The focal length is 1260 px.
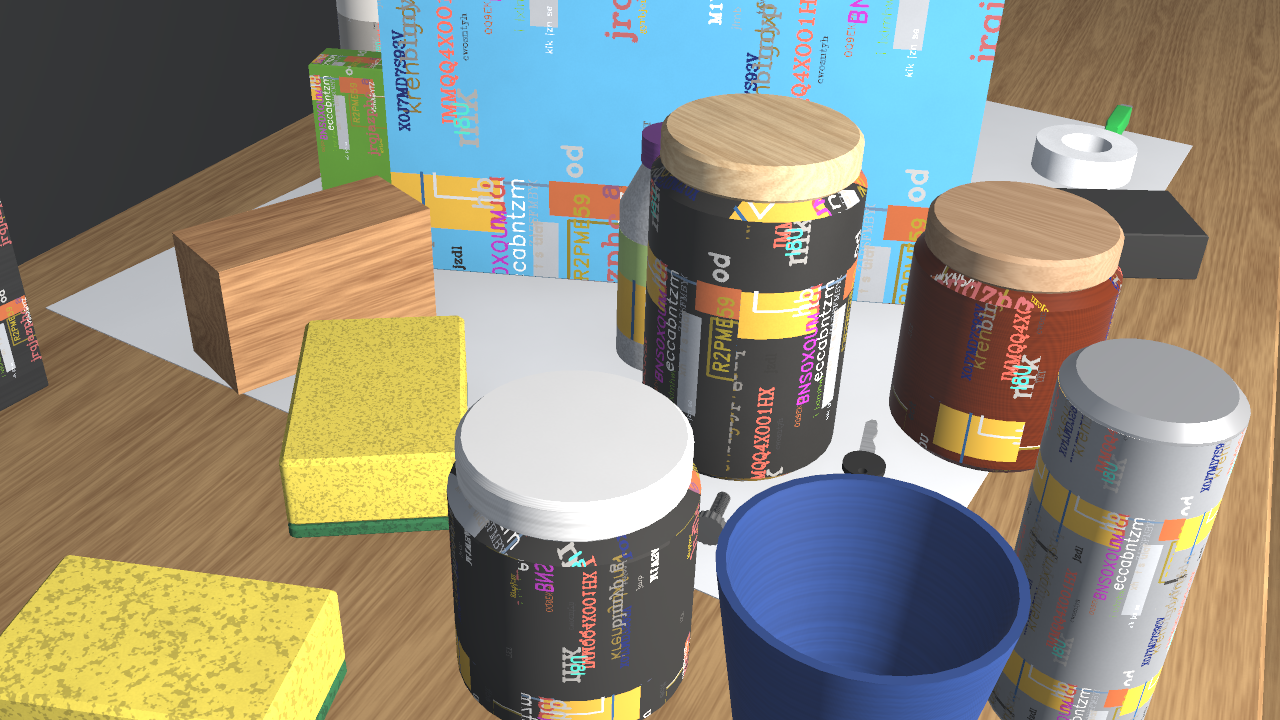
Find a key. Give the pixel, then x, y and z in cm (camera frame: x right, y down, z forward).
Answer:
(865, 455), at (9.8, 4.2, 54.9)

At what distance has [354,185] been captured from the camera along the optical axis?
623 mm

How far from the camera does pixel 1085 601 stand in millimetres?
379

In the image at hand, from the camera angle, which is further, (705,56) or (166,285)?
(166,285)

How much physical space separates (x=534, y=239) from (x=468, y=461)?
30.6 centimetres

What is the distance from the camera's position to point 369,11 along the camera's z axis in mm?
773

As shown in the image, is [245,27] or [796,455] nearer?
[796,455]

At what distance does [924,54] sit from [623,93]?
0.479ft

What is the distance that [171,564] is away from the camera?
0.48 m

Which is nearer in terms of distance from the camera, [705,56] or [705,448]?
[705,448]

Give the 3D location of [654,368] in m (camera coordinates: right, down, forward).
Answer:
(0.006, 0.004, 0.526)

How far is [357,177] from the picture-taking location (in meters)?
0.73

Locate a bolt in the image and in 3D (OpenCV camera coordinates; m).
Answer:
[713,520], at (0.029, 0.063, 0.491)

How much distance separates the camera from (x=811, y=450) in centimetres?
53.3

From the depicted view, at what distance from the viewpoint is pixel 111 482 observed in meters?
0.52

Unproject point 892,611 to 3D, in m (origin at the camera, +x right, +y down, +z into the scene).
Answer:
(0.082, 0.081, 0.406)

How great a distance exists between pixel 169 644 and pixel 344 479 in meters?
0.10

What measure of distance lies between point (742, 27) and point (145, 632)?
0.38m

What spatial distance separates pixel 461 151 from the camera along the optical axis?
2.122 feet
